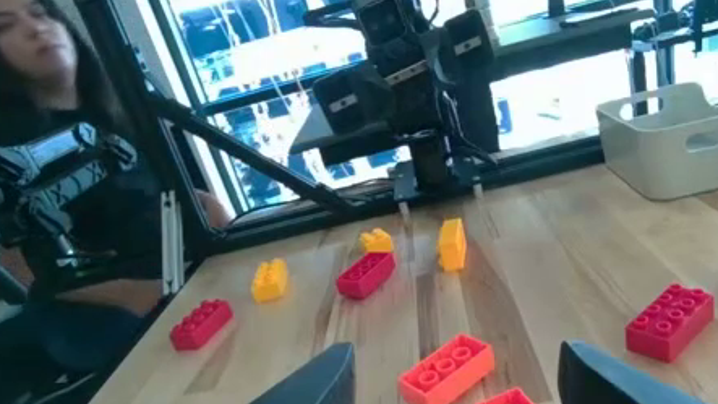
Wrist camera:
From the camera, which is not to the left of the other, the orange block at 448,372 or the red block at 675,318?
The red block
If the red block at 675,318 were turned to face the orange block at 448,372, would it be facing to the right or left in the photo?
Left
